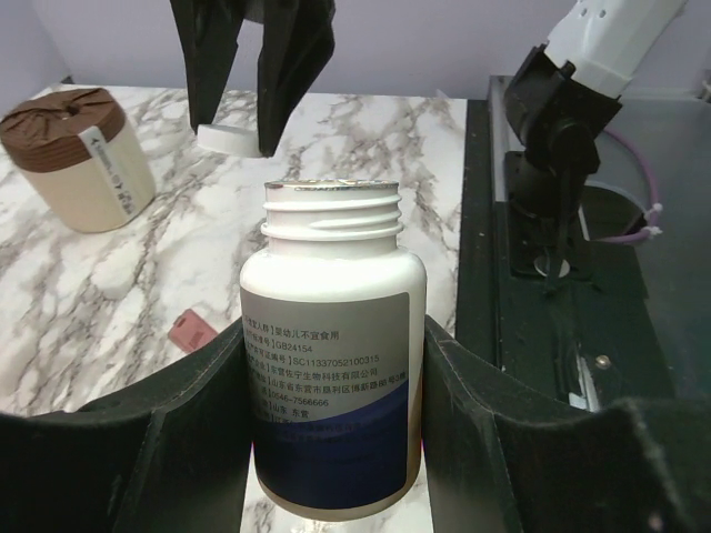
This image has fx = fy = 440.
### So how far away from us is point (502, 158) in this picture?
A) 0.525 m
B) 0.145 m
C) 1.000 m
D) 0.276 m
A) 0.525 m

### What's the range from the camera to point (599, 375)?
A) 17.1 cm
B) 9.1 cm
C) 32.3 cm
C) 32.3 cm

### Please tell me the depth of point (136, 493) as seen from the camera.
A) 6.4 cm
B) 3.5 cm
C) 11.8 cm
A) 6.4 cm

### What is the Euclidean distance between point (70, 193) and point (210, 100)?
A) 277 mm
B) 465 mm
A) 277 mm

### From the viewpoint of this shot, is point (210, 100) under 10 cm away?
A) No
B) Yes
A) No

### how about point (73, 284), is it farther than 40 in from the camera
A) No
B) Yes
A) No

